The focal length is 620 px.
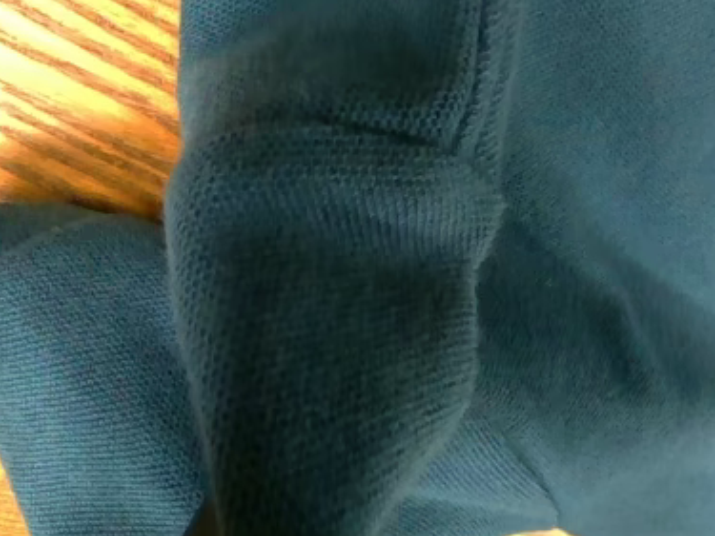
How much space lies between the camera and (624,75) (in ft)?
0.46

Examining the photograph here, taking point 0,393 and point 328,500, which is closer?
point 328,500

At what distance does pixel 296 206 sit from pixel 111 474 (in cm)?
6.2

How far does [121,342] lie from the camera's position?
0.11m

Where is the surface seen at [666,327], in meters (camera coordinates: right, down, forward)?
(0.087, 0.017, 0.189)

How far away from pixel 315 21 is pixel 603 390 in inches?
5.31

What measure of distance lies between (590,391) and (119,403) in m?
0.13

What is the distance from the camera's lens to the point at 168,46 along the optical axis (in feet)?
0.38

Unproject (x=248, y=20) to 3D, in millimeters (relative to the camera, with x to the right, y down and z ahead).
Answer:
(-18, -42, 102)

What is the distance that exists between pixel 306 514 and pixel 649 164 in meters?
0.12

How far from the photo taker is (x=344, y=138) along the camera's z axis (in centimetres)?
8.9

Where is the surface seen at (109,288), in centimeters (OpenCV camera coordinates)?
(-4.8, 0.4, 11.4)

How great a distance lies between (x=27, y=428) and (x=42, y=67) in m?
0.07

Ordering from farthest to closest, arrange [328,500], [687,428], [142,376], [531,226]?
[687,428], [531,226], [142,376], [328,500]

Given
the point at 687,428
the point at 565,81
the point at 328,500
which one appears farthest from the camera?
the point at 687,428

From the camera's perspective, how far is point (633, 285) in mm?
179

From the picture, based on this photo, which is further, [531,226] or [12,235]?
[531,226]

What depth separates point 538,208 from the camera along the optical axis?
15.5cm

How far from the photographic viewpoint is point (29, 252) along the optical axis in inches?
4.45

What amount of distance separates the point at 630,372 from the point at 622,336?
0.01 meters

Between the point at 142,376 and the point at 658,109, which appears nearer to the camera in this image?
the point at 142,376

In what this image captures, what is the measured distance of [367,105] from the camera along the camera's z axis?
0.09 m

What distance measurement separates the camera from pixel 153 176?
0.13m
